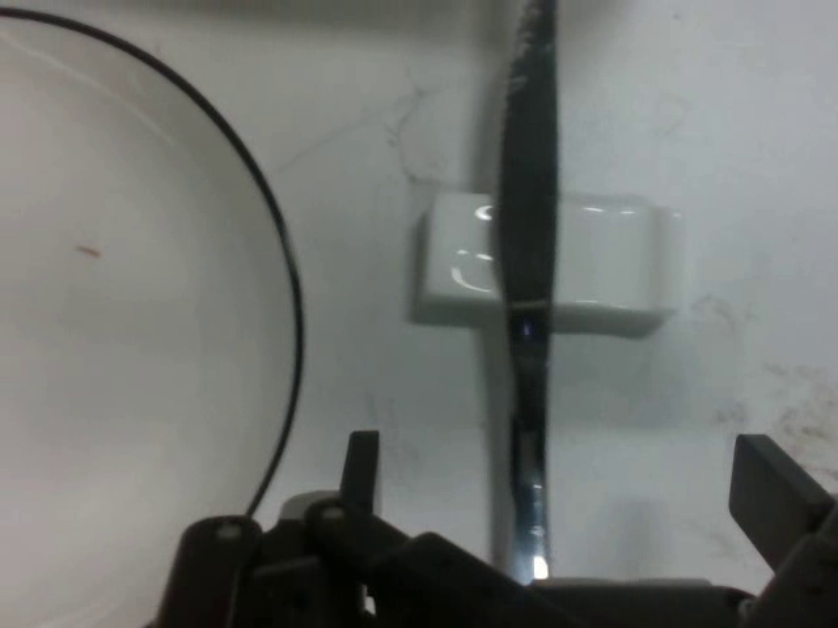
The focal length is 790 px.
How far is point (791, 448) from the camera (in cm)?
22.6
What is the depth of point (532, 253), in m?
0.21
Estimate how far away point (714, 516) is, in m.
0.22
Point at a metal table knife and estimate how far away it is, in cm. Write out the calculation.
Pixel: (528, 202)
Edge pixels: (503, 290), (552, 292)
Size in the image = √((552 - 503)² + (292 - 290)²) = 49 px
Actual size ≈ 1.3 cm
Distance = focal length × actual size / size in the image = 790 × 1.3 / 49 = 21.0 cm
